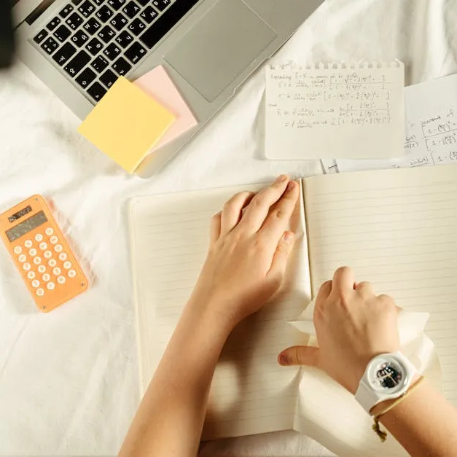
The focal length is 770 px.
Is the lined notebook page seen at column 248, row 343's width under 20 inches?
yes

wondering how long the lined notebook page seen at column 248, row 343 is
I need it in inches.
~10 inches

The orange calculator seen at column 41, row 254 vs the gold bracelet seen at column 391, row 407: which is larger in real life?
the orange calculator

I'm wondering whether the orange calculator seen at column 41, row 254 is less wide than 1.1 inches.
no

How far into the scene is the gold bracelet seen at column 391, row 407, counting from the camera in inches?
~26 inches

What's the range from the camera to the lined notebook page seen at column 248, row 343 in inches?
~29 inches

